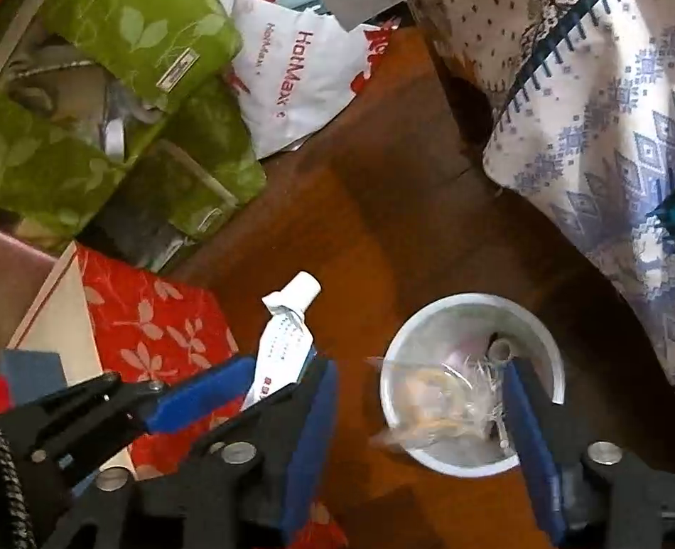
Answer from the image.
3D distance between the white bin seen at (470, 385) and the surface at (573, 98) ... 17.3in
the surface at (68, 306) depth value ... 20.8in
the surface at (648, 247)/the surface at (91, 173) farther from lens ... the surface at (91, 173)
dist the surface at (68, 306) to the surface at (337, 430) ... 17.6in
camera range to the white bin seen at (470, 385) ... 22.0in
